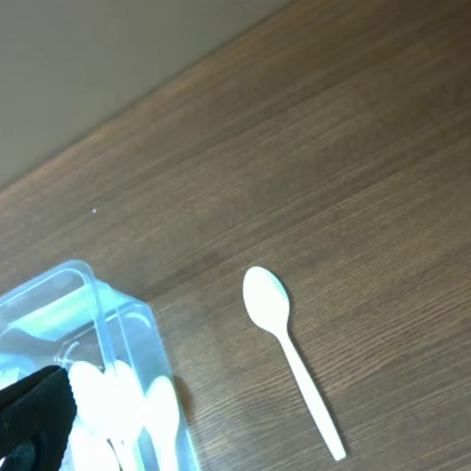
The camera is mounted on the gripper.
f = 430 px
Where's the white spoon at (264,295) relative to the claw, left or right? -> left
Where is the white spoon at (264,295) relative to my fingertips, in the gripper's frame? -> Left 1.3 cm / down 13.1 cm / forward 24.4 cm.
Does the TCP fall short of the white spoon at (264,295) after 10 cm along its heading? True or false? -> True.
